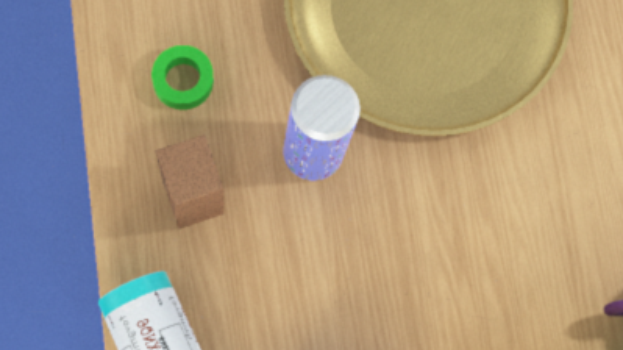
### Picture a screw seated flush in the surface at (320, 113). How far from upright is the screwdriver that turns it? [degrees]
0

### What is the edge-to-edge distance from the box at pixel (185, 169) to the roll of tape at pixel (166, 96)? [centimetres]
5

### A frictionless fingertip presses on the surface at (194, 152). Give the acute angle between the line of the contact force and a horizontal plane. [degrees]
90

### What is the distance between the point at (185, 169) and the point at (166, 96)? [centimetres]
12

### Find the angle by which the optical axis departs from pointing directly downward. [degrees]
15

